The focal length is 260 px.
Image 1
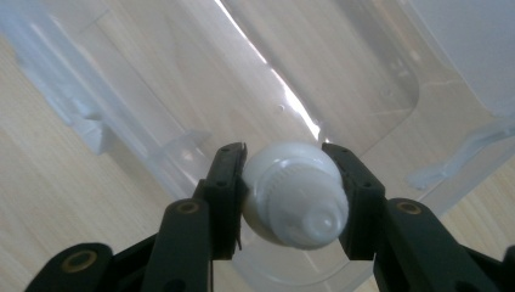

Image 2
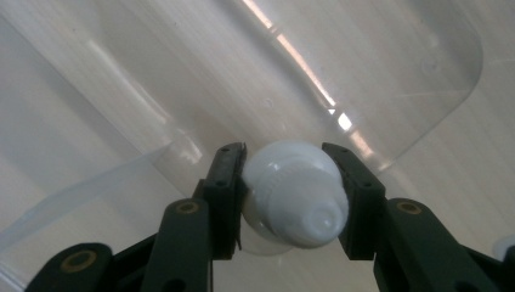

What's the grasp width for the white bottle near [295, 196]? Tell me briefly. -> That'd be about 30 mm.
